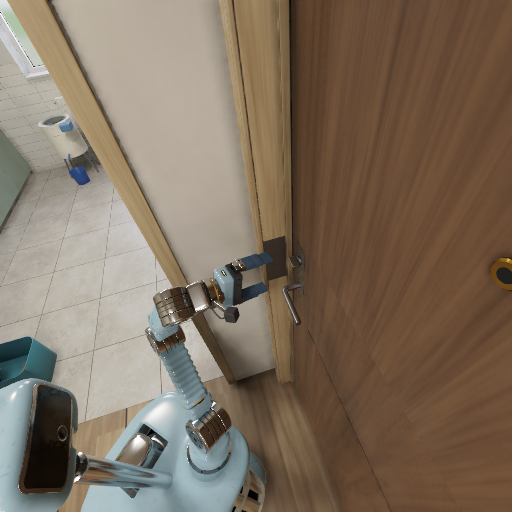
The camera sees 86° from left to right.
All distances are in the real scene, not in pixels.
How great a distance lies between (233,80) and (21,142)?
4.334 m

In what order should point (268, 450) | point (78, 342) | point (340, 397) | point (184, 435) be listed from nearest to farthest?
point (340, 397), point (184, 435), point (268, 450), point (78, 342)

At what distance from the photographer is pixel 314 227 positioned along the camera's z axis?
21.66 inches

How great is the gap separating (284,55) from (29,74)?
414.6 cm

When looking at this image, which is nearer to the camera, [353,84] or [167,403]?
[353,84]

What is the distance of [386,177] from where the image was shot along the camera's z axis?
287mm

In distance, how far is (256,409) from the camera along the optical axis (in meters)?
1.540

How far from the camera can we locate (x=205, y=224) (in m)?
0.756

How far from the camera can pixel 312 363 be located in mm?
937

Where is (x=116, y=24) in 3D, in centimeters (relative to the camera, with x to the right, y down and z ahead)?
(-21.9, -36.3, 43.0)

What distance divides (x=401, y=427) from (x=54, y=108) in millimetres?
4422

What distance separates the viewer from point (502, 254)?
0.623 feet

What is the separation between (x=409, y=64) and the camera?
22.0 centimetres

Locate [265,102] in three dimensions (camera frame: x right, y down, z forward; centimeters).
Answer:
(1.7, -26.7, 47.8)

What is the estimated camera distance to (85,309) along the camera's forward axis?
2125 mm

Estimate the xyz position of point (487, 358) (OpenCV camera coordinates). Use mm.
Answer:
(191, 85, 227)

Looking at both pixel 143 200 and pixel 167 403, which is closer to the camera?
pixel 143 200

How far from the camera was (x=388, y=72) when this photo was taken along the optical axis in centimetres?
24.4

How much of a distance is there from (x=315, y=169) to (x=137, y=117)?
0.356 m

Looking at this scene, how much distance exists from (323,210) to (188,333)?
5.427 feet

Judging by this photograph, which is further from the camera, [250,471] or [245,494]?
[250,471]

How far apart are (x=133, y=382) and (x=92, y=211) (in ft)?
6.789

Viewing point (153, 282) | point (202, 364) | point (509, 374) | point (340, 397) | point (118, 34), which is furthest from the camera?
point (153, 282)
